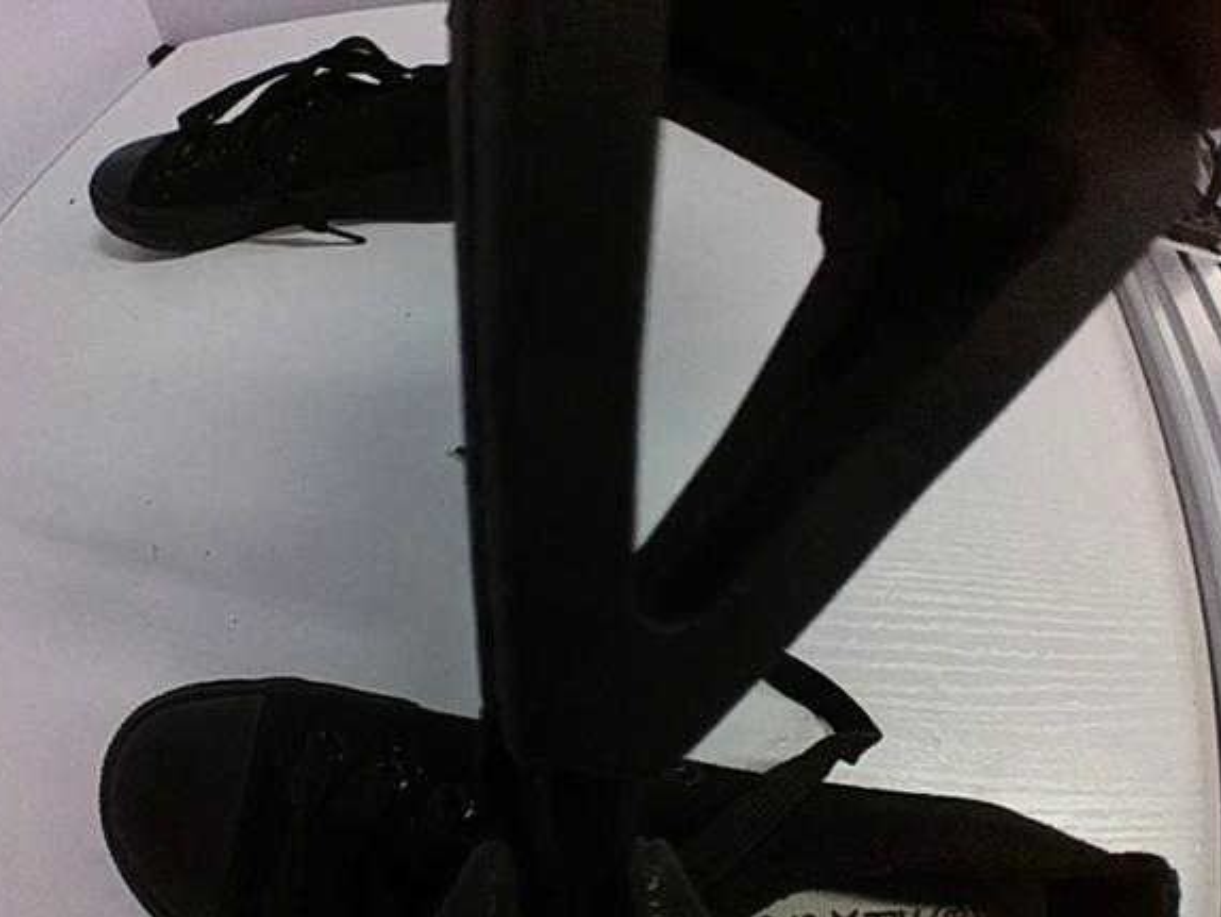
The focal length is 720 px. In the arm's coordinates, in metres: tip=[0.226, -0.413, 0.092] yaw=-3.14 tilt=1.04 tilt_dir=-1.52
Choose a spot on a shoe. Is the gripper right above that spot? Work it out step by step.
Shoe: at (339, 139)
Where the gripper would land: (608, 893)
Offset right in the image ≈ -0.111 m
Offset up in the image ≈ 0.279 m
Image right, in the arm's axes = (cos(yaw), sin(yaw)) = (cos(-3.14), sin(-3.14)) = (-1.000, -0.002)
Image up, in the arm's axes = (-sin(yaw), cos(yaw)) = (0.002, -1.000)
Move = offset right · image right + offset up · image up = -0.111 · (-1.000, -0.002) + 0.279 · (0.002, -1.000) = (0.112, -0.279) m
New position = tip + move = (0.226, -0.413) + (0.112, -0.279) = (0.338, -0.692) m
Distance to move = √(0.112² + (-0.279)²) = 0.301 m
Lined up (within 0.02 m)? 0.301 ≥ 0.02, so no
